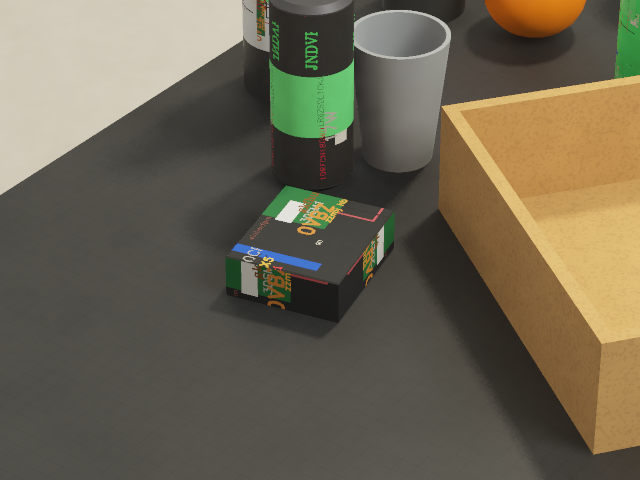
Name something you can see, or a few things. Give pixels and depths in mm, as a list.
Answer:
- cup (399, 86): 1535 mm

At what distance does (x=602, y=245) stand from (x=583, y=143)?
0.07 metres

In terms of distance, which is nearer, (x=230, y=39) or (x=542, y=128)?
(x=542, y=128)

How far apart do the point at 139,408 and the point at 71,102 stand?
5.345 feet

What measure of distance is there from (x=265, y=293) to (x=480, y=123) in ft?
0.58

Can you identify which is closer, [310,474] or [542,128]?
[310,474]

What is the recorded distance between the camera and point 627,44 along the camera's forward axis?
156.5 centimetres

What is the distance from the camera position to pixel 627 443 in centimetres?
133.9

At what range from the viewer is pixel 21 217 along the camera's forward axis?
1535 mm

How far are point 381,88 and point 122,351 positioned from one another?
0.25 m

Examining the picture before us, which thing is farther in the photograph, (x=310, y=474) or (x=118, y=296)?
(x=118, y=296)

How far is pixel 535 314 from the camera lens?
139.2 centimetres

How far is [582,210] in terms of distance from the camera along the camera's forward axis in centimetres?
153.5

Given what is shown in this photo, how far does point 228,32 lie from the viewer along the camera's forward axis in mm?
3113

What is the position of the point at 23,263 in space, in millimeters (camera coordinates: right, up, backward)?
(-182, -14, -1492)

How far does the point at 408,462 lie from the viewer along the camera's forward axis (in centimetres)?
133.0

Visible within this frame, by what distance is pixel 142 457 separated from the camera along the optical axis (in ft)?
4.38

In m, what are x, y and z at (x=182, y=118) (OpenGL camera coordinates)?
(-0.092, 0.082, -1.637)
